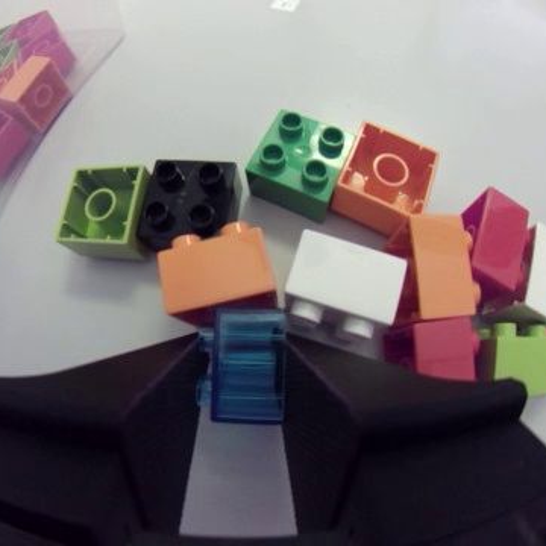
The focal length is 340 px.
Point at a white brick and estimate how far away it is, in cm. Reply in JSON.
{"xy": [345, 281], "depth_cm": 9.0}
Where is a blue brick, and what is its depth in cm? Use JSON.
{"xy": [246, 357], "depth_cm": 8.6}
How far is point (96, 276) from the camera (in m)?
0.134
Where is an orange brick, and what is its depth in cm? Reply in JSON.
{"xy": [216, 272], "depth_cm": 9.6}
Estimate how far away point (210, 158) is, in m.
0.145
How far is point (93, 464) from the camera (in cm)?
3.6
